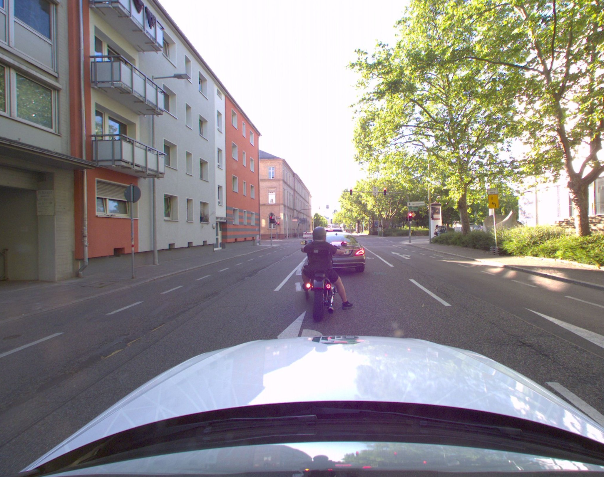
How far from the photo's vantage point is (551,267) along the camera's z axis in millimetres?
9237

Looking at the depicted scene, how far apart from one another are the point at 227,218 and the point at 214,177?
2.97 metres

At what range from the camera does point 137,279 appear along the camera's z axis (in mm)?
10382

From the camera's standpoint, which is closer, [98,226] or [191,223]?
[98,226]

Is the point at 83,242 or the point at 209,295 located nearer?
the point at 209,295

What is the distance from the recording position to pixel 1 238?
33.4 ft

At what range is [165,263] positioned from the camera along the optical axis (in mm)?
14582

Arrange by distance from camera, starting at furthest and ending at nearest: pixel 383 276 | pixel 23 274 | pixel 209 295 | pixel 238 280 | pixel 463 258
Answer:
pixel 463 258, pixel 23 274, pixel 238 280, pixel 383 276, pixel 209 295

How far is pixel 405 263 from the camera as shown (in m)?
12.2

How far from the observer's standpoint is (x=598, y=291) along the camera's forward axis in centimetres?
626

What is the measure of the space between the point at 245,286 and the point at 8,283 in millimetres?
7148

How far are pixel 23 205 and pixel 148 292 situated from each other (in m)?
5.55

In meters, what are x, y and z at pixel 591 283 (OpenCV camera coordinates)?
(7.72, 1.19, 6.87)

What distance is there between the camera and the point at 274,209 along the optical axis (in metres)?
49.3

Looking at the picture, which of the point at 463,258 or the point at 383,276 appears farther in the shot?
the point at 463,258

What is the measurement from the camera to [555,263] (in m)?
9.75

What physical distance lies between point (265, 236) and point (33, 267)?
39.6 meters

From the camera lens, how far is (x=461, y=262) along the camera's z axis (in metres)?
12.1

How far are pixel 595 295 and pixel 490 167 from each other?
1853cm

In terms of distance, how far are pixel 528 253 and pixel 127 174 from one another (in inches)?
695

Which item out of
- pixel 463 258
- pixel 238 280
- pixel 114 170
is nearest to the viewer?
pixel 238 280

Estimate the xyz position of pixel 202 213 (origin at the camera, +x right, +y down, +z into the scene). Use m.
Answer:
(-6.27, -1.65, 18.99)

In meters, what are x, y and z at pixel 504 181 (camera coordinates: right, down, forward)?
(14.56, -4.02, 18.88)
